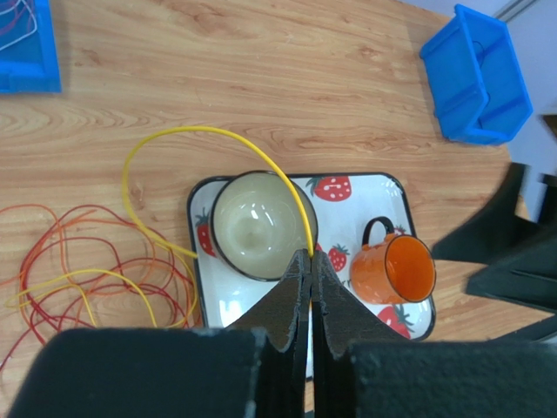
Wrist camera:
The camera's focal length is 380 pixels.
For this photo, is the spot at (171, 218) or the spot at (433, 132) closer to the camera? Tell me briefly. The spot at (171, 218) is the nearer one.
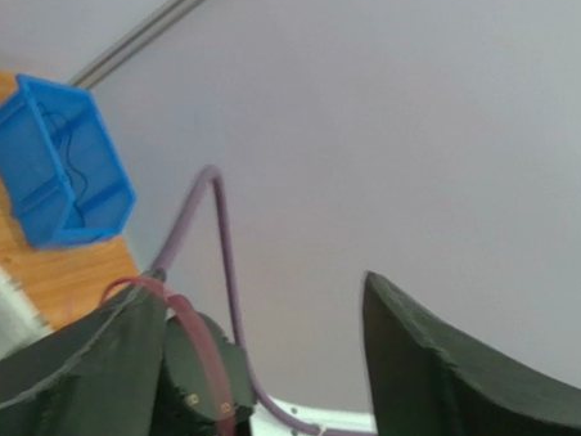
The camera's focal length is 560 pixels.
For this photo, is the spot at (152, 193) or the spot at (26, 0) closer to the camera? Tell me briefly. The spot at (26, 0) is the nearer one.
